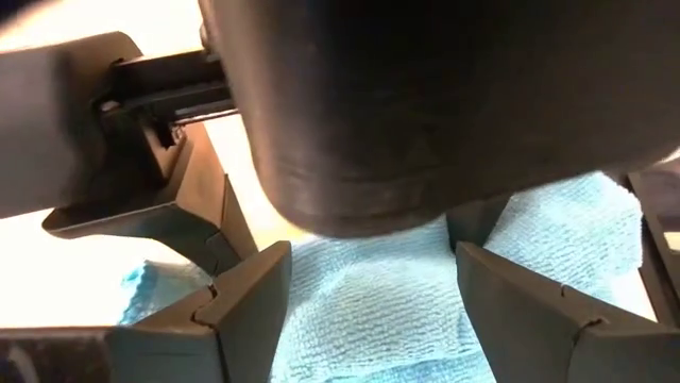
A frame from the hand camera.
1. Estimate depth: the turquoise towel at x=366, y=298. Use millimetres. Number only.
102
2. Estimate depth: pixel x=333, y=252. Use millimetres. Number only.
106
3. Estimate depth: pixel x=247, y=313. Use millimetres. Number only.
71
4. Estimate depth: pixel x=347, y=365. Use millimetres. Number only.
97
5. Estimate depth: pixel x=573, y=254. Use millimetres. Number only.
109
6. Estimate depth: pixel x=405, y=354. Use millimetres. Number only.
99
